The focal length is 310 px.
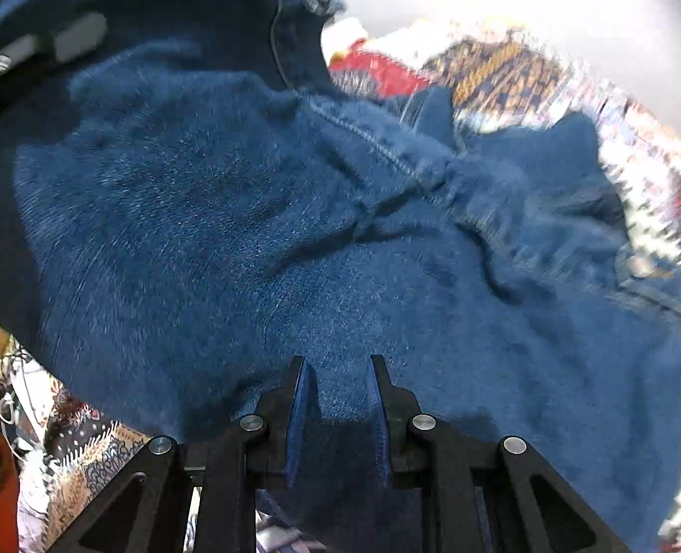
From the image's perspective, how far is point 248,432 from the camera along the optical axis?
0.071 metres

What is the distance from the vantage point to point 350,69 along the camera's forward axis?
1.298 feet

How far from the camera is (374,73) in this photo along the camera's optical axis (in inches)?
15.11

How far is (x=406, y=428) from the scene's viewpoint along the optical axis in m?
0.076

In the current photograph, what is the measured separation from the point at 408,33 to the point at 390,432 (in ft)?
1.923

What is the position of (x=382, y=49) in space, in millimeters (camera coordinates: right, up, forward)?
(69, 371, 393)

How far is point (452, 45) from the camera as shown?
37.1 centimetres

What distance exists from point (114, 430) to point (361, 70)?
563 millimetres

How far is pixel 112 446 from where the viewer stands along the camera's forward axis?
0.204 m

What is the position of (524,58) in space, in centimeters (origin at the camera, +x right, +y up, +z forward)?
(28.8, 34.2, 31.8)

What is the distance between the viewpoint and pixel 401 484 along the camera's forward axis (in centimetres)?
6.4

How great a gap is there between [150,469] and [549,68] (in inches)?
22.90

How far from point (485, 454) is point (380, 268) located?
102 millimetres

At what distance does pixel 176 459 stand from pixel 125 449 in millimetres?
246

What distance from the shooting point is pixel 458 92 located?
334 mm

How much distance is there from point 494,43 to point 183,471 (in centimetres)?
60.2

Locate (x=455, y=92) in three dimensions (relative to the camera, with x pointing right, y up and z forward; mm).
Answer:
(156, 250, 336)

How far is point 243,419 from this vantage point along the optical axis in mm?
76
